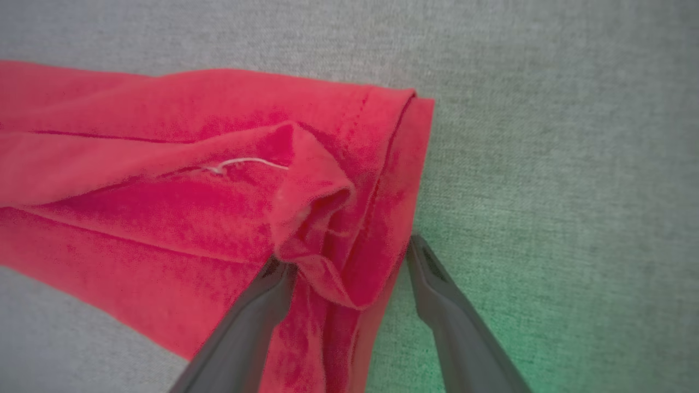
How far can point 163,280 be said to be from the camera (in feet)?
0.368

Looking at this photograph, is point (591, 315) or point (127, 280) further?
point (127, 280)

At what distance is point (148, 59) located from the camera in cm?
12.6

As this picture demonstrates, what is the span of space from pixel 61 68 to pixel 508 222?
22.5 cm

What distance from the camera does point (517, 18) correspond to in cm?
9.5

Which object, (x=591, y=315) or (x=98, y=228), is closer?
(x=591, y=315)

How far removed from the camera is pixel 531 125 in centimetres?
8.9

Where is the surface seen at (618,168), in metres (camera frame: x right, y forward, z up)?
(0.088, 0.084, 0.009)

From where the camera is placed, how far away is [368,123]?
93 millimetres

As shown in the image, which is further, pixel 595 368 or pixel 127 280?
pixel 127 280

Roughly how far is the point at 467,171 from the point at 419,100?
0.030 meters

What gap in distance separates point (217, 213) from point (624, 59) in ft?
0.515

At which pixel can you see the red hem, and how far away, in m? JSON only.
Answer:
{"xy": [323, 218], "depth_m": 0.094}

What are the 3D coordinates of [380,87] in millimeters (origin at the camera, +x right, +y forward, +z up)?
(11, 96, 39)

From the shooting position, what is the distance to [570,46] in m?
0.090

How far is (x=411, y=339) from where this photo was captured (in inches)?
3.80

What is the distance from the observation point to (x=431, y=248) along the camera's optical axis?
0.303 feet

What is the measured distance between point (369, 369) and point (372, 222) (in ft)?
0.184
